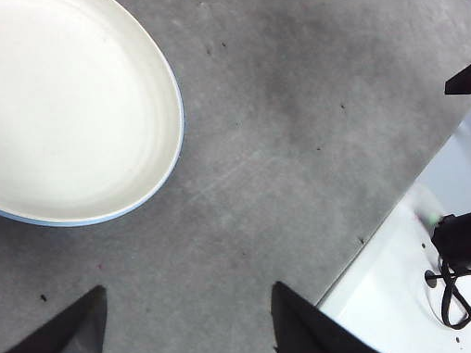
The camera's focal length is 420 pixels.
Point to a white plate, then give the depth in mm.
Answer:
(27, 94), 311 millimeters
